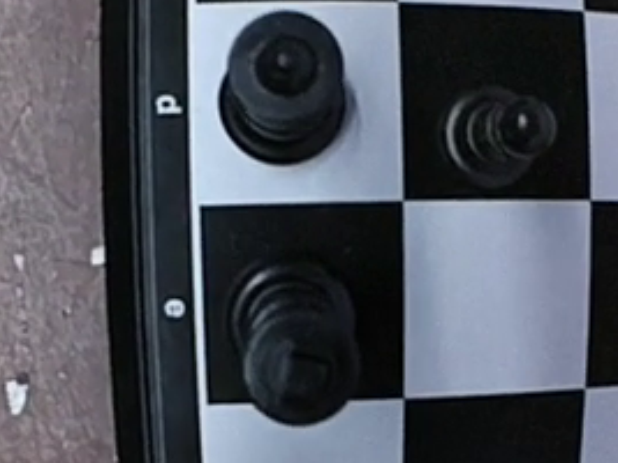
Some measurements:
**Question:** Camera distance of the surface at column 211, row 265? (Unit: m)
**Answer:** Approximately 0.12 m

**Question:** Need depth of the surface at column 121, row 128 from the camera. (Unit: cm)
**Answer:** Approximately 12 cm

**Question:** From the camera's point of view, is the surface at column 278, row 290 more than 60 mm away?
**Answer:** Yes

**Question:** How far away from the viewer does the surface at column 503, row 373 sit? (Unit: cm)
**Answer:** Approximately 12 cm

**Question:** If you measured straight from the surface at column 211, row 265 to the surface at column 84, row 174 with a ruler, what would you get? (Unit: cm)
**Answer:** Approximately 3 cm

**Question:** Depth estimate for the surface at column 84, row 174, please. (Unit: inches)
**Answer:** Approximately 5 in

